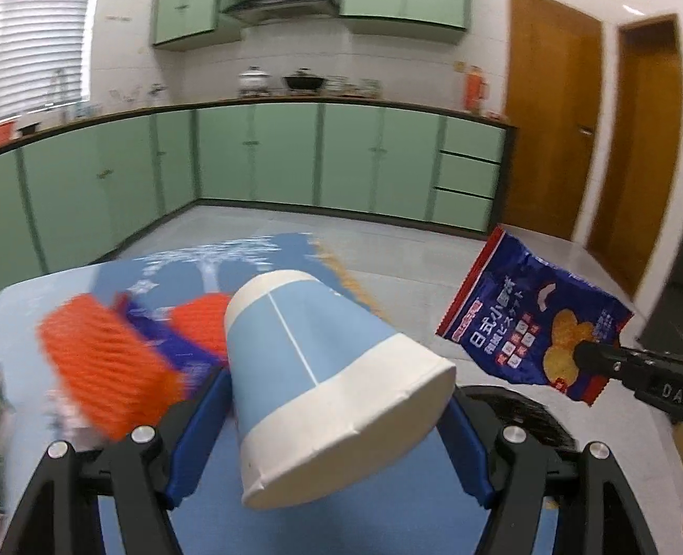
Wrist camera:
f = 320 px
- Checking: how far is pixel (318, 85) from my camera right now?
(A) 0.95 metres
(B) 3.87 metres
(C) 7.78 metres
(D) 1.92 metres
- (D) 1.92 metres
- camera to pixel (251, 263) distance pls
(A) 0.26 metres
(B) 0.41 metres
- (B) 0.41 metres
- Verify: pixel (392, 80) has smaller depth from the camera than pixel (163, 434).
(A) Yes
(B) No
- (B) No
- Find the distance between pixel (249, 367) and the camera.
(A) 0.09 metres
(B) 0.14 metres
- (A) 0.09 metres
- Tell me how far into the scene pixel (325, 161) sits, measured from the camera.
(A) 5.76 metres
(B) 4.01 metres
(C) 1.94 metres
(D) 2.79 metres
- (C) 1.94 metres
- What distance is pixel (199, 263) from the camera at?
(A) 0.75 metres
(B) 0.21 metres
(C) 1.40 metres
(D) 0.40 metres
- (D) 0.40 metres
